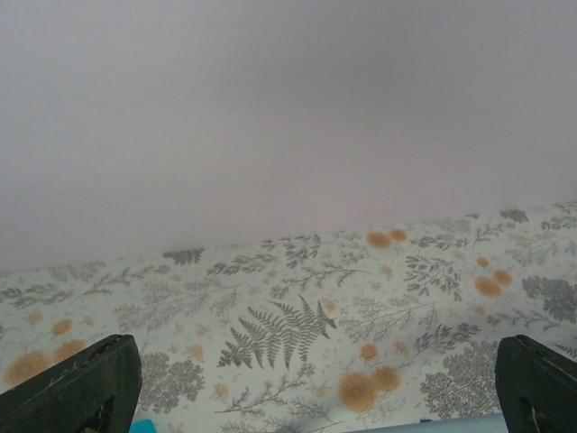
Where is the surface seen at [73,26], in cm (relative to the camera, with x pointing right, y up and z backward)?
(-20.0, 17.7, -37.3)

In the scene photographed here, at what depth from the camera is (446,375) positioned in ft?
1.52

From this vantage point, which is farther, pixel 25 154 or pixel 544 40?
pixel 544 40

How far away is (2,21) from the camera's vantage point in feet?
1.18

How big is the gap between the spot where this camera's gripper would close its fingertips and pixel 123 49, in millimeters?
399

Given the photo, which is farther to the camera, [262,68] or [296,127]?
[296,127]

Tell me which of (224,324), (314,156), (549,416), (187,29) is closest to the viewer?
(549,416)

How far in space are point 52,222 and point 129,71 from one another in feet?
0.74

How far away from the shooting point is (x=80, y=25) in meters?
0.37

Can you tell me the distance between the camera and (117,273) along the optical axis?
549 mm

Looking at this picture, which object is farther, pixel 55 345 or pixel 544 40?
pixel 544 40

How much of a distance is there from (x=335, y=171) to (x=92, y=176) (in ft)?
1.04

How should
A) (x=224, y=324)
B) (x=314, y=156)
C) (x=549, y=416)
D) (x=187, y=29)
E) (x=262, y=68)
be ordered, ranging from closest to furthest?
(x=549, y=416) < (x=187, y=29) < (x=262, y=68) < (x=224, y=324) < (x=314, y=156)

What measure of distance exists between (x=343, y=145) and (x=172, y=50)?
0.807 feet

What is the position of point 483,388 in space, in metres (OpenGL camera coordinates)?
(0.236, -0.208, -0.456)

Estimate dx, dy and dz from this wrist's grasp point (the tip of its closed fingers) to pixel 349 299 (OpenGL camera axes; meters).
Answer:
(0.078, -0.081, -0.449)

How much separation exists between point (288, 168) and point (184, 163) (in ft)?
0.45

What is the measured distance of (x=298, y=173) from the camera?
55.0 cm

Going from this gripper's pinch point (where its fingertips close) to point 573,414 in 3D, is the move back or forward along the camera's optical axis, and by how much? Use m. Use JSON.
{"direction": "back", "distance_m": 0.031}

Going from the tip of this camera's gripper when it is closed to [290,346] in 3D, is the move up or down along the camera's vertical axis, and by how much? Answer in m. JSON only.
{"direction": "down", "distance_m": 0.126}

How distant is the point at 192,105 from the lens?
1.477 ft

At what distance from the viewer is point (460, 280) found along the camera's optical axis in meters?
0.58

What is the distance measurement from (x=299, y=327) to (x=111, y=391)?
0.43 meters

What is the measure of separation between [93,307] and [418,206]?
1.685 feet

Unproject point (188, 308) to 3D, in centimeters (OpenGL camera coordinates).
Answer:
(-12.8, -12.0, -51.4)

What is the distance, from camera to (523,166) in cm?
66.3

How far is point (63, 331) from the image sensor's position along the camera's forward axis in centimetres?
47.7
